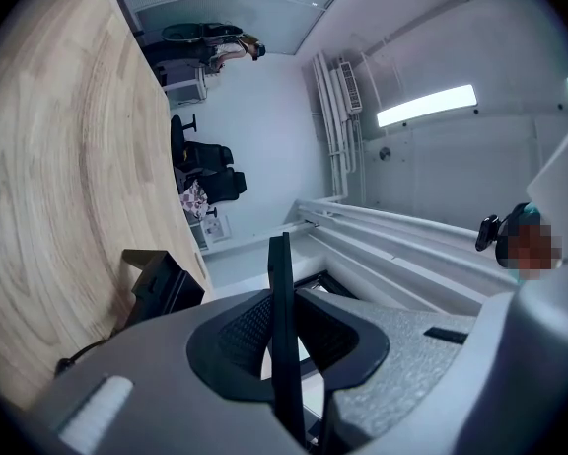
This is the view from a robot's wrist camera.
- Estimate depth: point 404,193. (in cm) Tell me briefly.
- Seen from the camera, point 404,193 lies at a depth of 188.6 cm.
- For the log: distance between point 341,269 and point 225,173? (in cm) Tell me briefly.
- In the real scene, point 341,269 and point 225,173 are separated by 199.5 cm, point to point.
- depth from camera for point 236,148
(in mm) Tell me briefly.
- Point 236,148 is at a depth of 2117 mm.
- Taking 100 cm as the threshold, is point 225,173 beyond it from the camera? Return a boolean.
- true
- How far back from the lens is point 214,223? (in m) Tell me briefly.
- Point 214,223 is at a depth of 1.935 m.
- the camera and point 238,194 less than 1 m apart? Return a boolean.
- false
